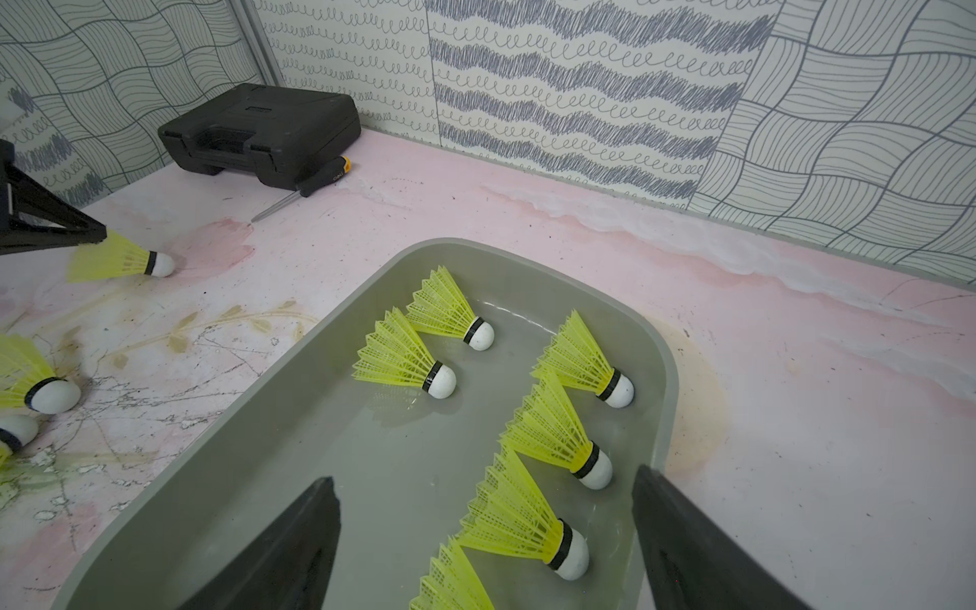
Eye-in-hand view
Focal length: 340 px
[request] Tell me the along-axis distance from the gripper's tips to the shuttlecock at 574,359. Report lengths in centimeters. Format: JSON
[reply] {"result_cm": 15.8}
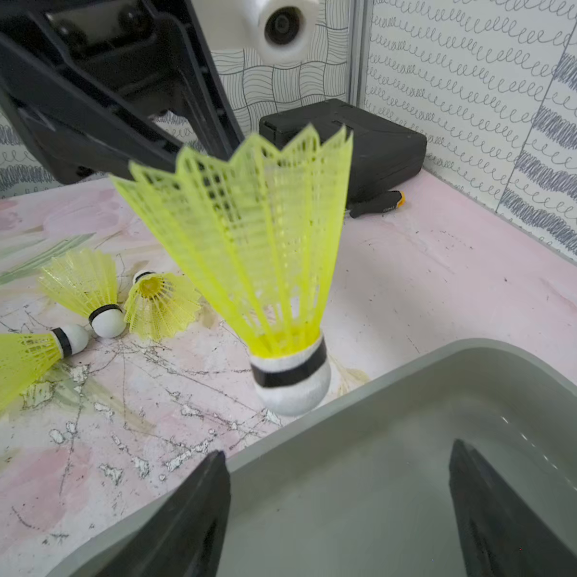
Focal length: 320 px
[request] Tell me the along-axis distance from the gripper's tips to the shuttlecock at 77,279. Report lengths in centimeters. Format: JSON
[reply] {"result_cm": 20.7}
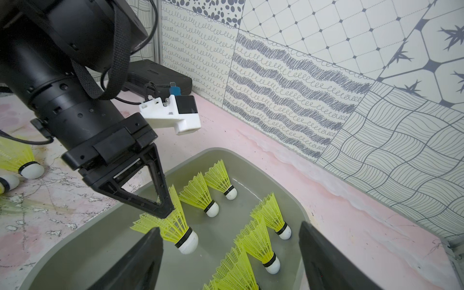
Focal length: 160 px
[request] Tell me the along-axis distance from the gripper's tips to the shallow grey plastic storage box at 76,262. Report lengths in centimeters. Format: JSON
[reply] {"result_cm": 5.9}
